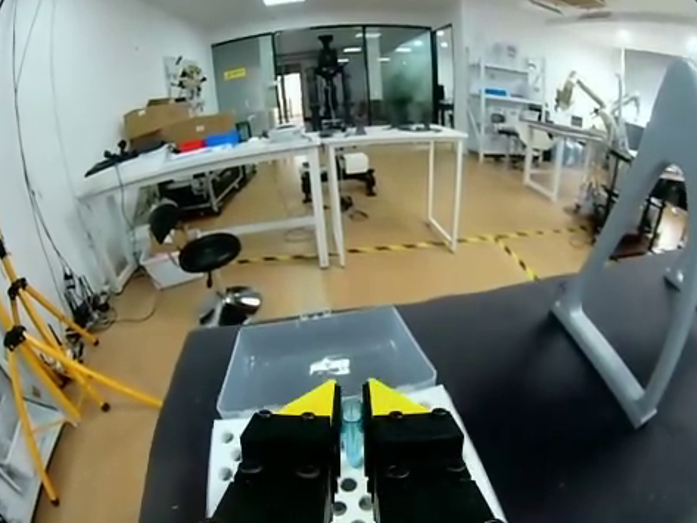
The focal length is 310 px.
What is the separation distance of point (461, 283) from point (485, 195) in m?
1.548

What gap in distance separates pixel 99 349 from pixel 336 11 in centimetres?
569.2

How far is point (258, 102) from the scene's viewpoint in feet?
16.089

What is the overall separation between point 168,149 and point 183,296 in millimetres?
886

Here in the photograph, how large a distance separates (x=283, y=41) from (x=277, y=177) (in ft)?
9.446

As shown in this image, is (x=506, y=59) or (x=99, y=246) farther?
(x=506, y=59)

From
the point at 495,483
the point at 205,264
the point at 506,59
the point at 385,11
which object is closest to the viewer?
the point at 495,483

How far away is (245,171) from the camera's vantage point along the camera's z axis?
3668mm

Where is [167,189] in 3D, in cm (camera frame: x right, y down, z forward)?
(-167.3, -67.2, 249.6)

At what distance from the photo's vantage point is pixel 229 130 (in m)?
2.812

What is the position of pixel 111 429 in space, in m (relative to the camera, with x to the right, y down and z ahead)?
(-0.996, 0.698, 0.885)

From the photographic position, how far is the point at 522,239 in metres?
2.008

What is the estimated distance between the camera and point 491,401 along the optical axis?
0.210 metres

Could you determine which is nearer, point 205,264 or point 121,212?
point 205,264

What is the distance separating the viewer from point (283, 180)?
3600 millimetres

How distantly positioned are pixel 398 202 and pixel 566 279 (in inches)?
96.18

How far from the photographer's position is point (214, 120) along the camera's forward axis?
2487 mm

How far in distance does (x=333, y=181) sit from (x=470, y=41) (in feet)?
12.413

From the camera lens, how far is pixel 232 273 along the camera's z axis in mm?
1905

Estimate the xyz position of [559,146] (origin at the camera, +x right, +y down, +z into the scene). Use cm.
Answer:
(202.7, -111.8, 237.6)

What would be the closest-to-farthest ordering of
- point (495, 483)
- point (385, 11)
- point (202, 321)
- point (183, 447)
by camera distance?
1. point (495, 483)
2. point (183, 447)
3. point (202, 321)
4. point (385, 11)

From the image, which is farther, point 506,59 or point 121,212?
point 506,59

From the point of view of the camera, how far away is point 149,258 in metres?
1.672
